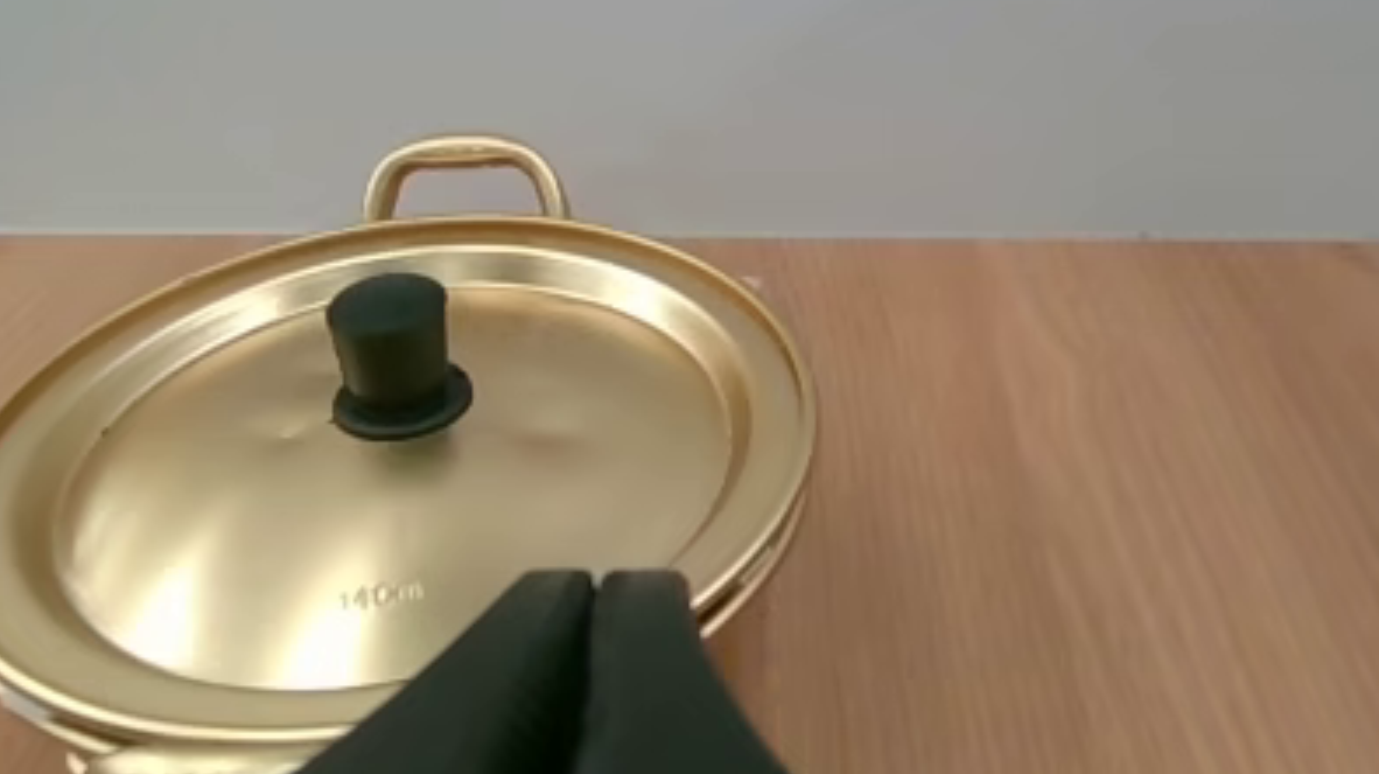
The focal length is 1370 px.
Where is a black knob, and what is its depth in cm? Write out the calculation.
Pixel: (400, 351)
Endpoints: (393, 273), (405, 437)
Apparent span = √((405 - 393)² + (437 - 273)²) = 164 px
Physical span ≈ 3.2 cm
Distance = focal length · physical span / apparent span = 1370 · 3.2 / 164 = 26.7 cm
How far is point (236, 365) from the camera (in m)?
0.299
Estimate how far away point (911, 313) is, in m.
0.456
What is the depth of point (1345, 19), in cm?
45.8
